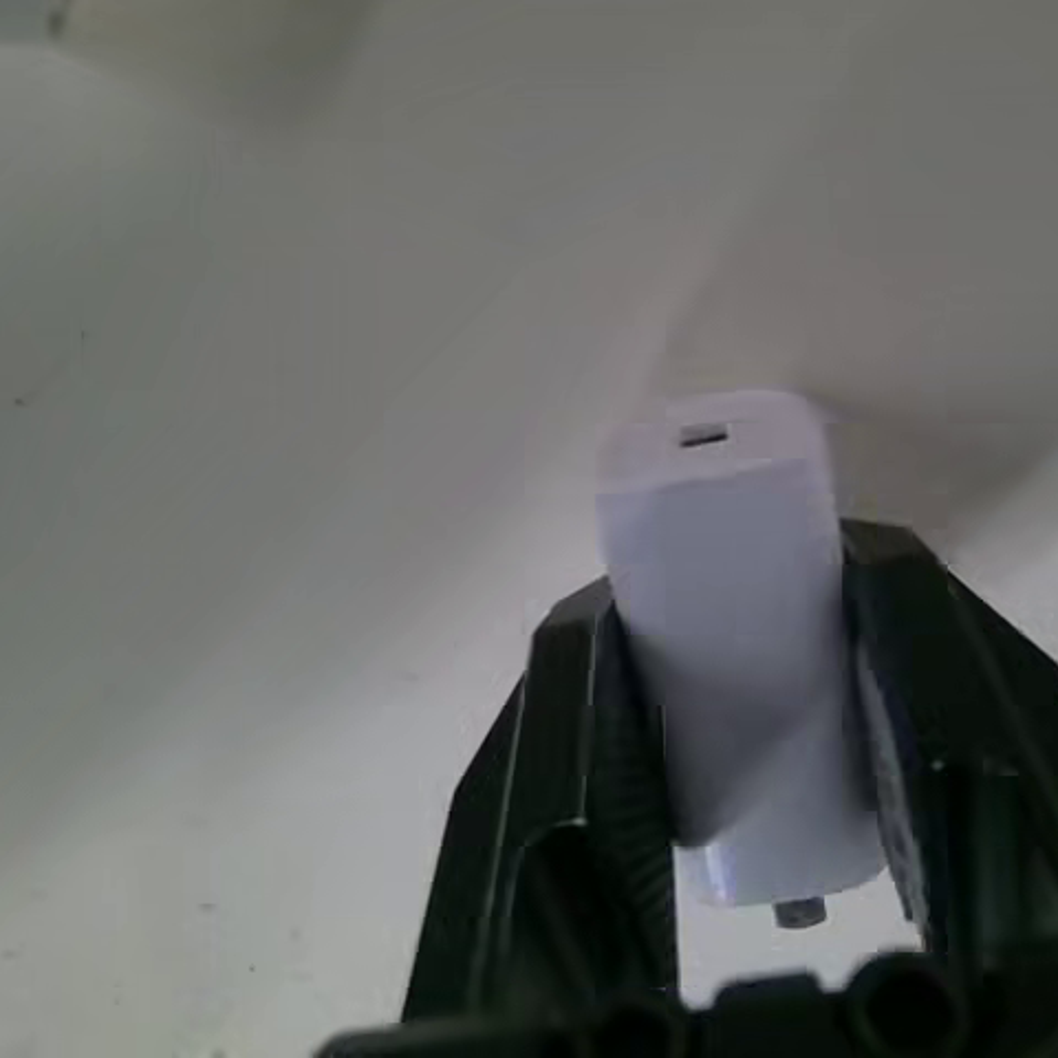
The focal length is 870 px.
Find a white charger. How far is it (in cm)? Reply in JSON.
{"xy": [737, 607], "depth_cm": 7.8}
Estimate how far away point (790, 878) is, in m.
0.085
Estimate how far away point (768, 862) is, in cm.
8.5
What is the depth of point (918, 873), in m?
0.067
